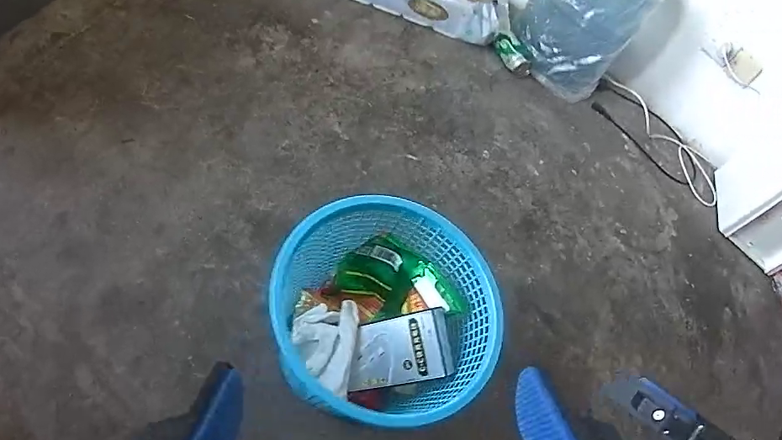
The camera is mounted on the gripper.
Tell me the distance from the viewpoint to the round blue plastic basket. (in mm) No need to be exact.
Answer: The estimated depth of the round blue plastic basket from the camera is 592 millimetres.
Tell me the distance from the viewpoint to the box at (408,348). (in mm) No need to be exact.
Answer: The estimated depth of the box at (408,348) from the camera is 577 millimetres.
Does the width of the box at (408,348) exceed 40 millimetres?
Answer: Yes
